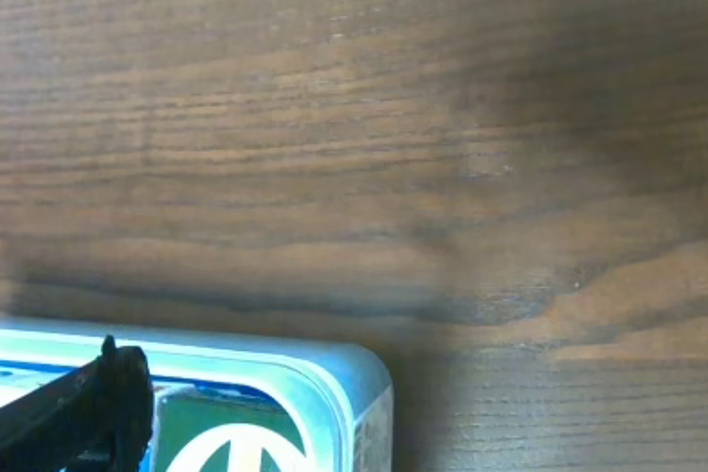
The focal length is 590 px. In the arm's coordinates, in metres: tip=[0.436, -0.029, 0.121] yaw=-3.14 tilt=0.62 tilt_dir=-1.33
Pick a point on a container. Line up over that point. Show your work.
Container: pixel (271, 442)
Spot straight below the gripper: (498, 335)
Gap right in the picture ≈ -0.063 m
Gap up in the picture ≈ -0.028 m
Picture right, in the arm's axes = (cos(yaw), sin(yaw)) = (cos(-3.14), sin(-3.14)) = (-1.000, -0.002)
Picture up, in the arm's axes = (-sin(yaw), cos(yaw)) = (0.002, -1.000)
Move = gap right · picture right + gap up · picture up = -0.063 · (-1.000, -0.002) + (-0.028) · (0.002, -1.000) = (0.063, 0.028) m
Target = tip + move = (0.436, -0.029) + (0.063, 0.028) = (0.499, -0.001) m
Length of the move = √(0.063² + 0.028²) = 0.069 m
Lined up before the move (within 0.02 m)? 0.069 ≥ 0.02, so no
